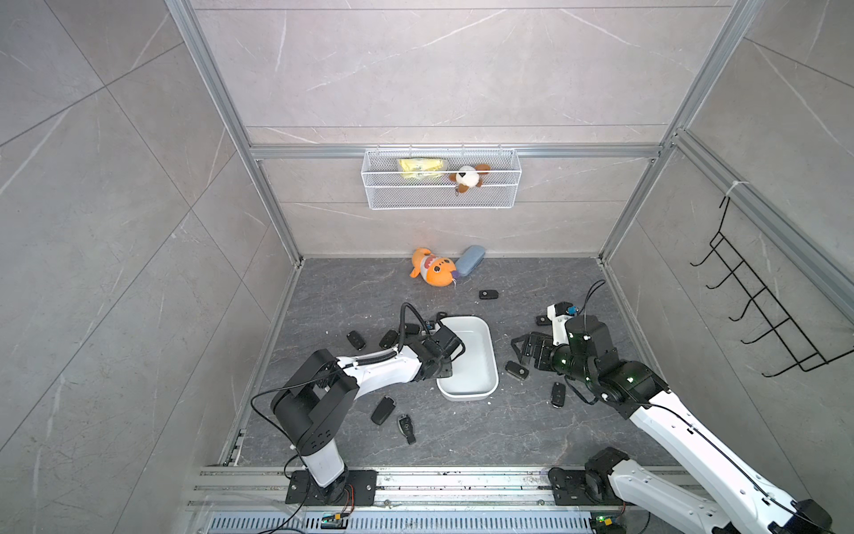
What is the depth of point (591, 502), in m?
0.728
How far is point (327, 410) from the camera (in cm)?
45.6
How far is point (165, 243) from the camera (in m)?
0.673
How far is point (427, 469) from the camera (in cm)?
77.9
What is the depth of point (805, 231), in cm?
60.6
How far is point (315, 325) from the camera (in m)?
1.047
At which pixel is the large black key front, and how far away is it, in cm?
(384, 409), 86.6 cm
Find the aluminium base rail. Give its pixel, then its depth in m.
(228, 500), 0.751 m
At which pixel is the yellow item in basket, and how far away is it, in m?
(409, 168), 0.856 m
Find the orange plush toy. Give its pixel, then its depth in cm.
(435, 270), 107.4 cm
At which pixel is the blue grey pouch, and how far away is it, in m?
(472, 257), 1.197 m
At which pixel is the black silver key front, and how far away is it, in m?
(405, 426), 0.831 m
